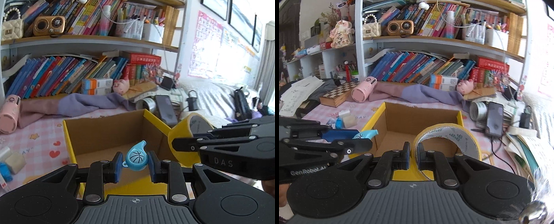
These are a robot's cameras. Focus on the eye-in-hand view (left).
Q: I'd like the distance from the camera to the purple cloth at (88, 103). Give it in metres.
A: Approximately 0.635 m
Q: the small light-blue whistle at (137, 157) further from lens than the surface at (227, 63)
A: No
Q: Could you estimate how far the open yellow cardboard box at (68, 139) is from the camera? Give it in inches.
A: Approximately 10.4 in
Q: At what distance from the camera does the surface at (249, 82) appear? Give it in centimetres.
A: Approximately 224.3 cm
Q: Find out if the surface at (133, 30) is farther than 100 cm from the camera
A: No
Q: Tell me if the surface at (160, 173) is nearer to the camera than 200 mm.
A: Yes
